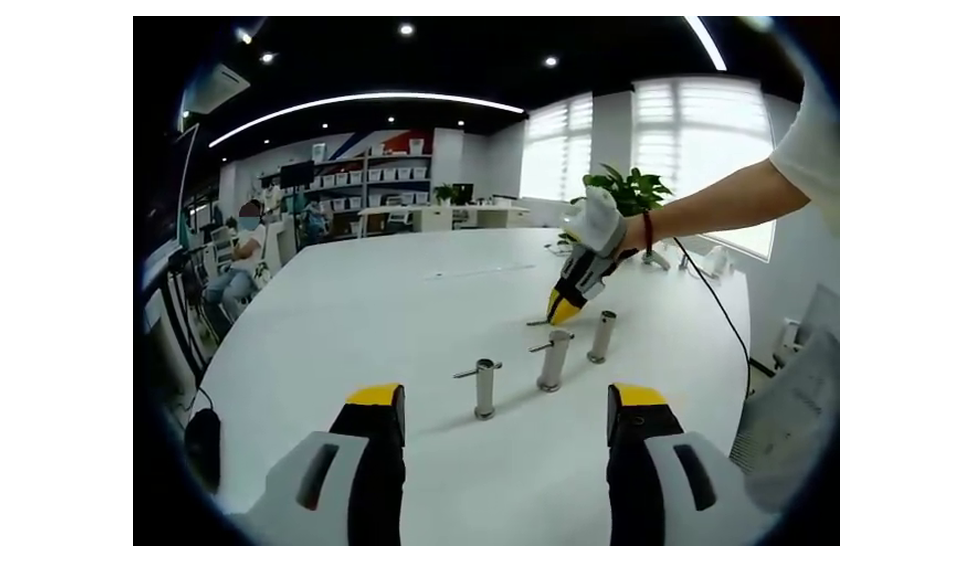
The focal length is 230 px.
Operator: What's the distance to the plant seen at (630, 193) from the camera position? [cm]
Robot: Around 71.5 cm.
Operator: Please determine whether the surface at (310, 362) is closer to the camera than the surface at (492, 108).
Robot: yes
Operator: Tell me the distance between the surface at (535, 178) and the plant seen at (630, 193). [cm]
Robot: Looks like 355.9 cm.
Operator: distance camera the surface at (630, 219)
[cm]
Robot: 27.7 cm, roughly.
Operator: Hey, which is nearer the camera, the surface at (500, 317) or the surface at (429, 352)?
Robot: the surface at (429, 352)
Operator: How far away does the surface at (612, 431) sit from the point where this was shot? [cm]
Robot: Around 7.6 cm.
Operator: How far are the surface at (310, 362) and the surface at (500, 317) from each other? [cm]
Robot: That's roughly 28.5 cm.
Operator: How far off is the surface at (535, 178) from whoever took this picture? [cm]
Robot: Roughly 389.6 cm from the viewpoint.
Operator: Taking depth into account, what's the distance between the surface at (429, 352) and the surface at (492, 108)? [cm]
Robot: Looks like 545.8 cm.
